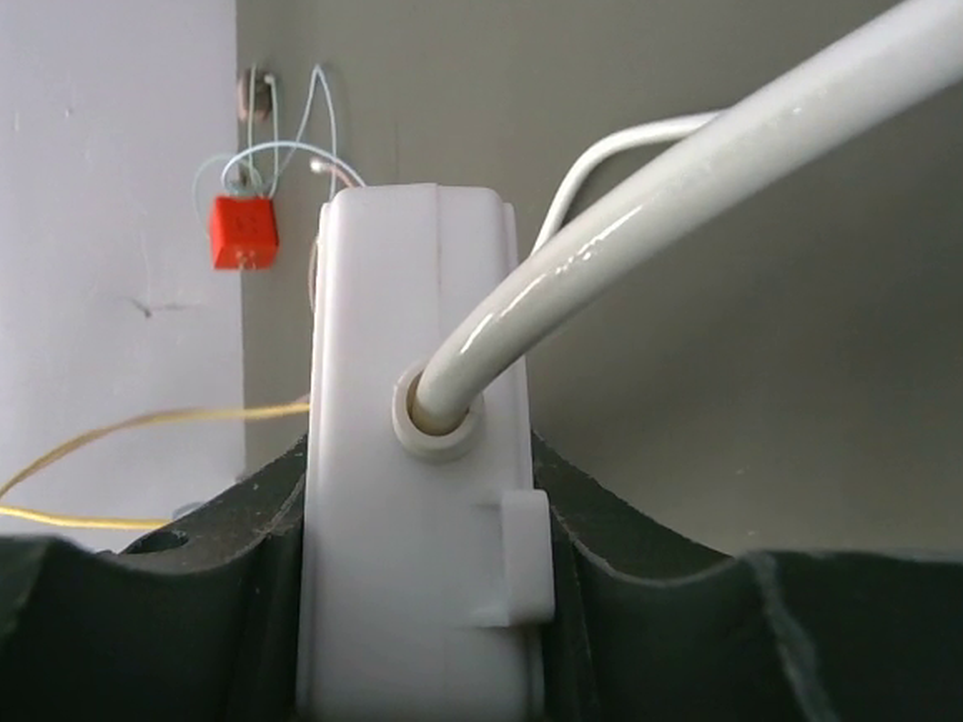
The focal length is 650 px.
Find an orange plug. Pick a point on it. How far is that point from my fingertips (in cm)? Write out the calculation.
Where the fingertips would meet: pixel (425, 416), depth ~ 14.9 cm
Orange plug: pixel (245, 238), depth ~ 66.9 cm
Ahead = object depth - fingertip depth = 66.9 - 14.9 = 52.0 cm
Right of the fingertips ~ -19.9 cm
Down from the fingertips ~ -11.2 cm
Total distance = sqrt(ahead**2 + right**2 + down**2) = sqrt(52.0**2 + (-19.9)**2 + (-11.2)**2) = 56.8 cm
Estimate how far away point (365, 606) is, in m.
0.078
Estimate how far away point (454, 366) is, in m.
0.076
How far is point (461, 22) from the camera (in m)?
0.340
